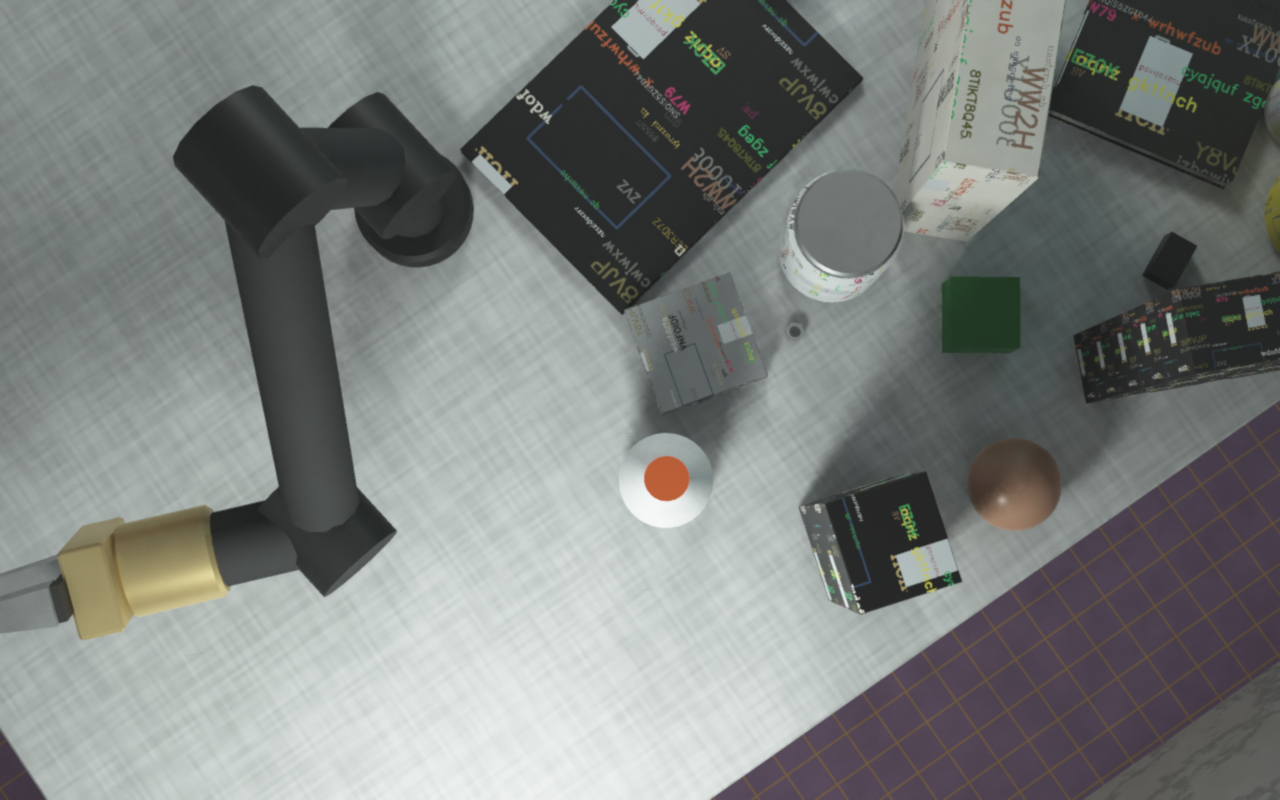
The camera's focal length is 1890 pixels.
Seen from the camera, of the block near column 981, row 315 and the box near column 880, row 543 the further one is the block.
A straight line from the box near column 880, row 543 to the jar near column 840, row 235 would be 0.2 meters long.
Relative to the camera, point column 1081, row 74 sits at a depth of 1.4 meters.
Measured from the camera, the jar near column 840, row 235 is 1.3 meters away.
